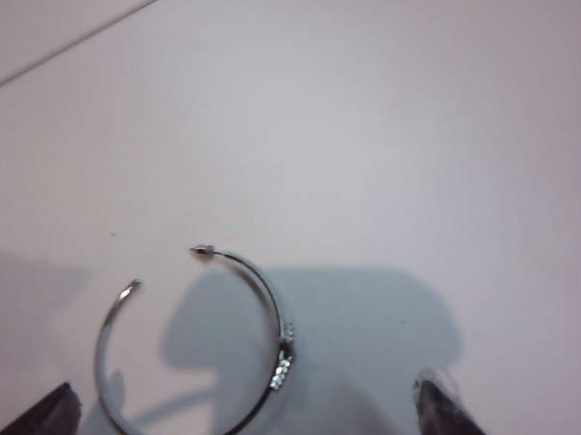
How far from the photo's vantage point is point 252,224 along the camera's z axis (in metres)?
0.145

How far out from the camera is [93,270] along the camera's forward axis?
0.139 metres

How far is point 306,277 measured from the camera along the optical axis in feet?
0.451

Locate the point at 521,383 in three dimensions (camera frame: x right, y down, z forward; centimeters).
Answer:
(6.5, 4.7, 12.5)

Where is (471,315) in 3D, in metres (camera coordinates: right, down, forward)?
(0.054, 0.029, 0.132)

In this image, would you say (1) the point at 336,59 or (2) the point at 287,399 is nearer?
(2) the point at 287,399

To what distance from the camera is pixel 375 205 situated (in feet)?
0.481

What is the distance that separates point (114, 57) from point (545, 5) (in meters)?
0.175

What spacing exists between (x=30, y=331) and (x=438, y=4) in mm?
190

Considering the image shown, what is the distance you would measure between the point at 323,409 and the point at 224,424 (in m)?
0.027

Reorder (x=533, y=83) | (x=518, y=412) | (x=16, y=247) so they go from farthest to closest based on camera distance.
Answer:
(x=533, y=83), (x=16, y=247), (x=518, y=412)

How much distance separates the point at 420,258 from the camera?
13.9 centimetres

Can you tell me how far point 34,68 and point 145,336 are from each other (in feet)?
0.381

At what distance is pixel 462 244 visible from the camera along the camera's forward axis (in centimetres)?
14.1

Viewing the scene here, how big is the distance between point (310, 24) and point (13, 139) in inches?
4.73

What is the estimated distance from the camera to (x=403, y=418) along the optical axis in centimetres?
12.2

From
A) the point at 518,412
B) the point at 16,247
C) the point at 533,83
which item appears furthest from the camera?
the point at 533,83

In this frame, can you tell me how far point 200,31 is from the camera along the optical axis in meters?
0.177

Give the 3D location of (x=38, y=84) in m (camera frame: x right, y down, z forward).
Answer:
(-0.096, -0.050, 0.168)

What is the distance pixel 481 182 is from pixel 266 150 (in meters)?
0.074

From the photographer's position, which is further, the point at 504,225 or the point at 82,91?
the point at 82,91

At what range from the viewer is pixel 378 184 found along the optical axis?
0.150m
